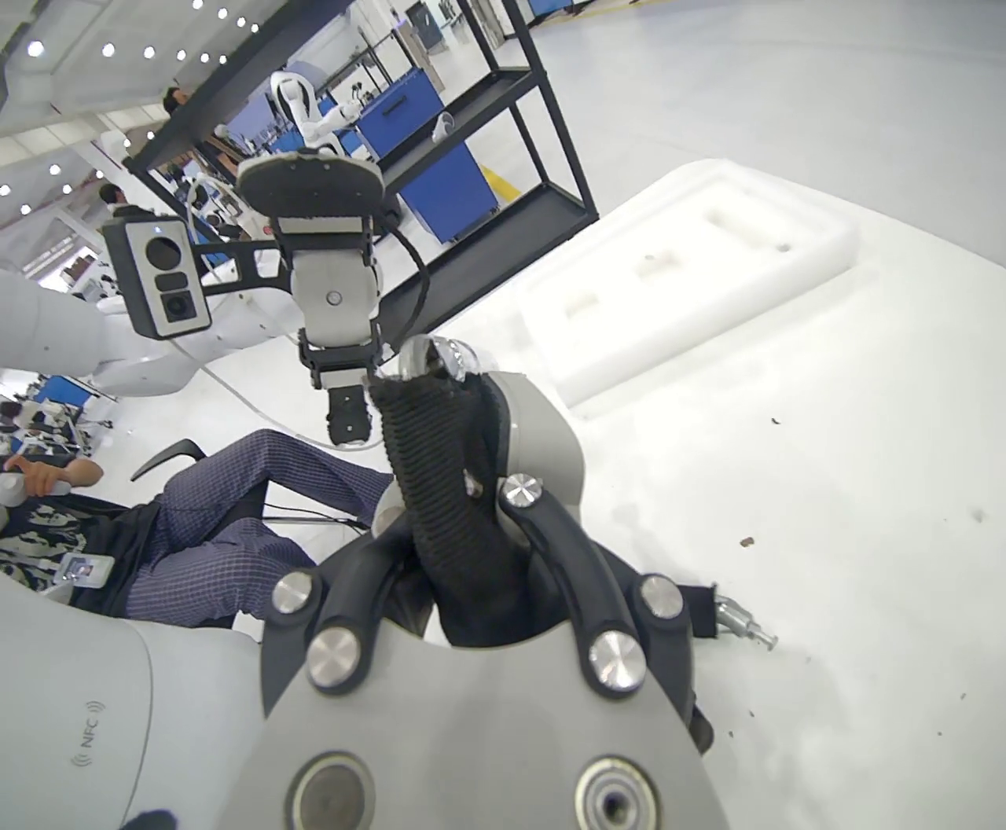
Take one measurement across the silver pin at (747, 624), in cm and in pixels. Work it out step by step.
Physical span ≈ 4.3 cm
Opposite edges: (716, 607), (777, 641)
Span in the image = √((777 - 716)² + (641 - 607)²) = 70 px
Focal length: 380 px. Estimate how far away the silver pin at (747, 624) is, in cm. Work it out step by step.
Distance = focal length × physical span / span in the image = 380 × 4.3 / 70 = 23.3 cm
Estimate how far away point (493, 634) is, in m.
0.09
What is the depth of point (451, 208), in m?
2.22
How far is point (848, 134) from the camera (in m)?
1.28
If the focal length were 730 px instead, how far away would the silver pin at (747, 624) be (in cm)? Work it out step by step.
Distance = focal length × physical span / span in the image = 730 × 4.3 / 70 = 44.8 cm
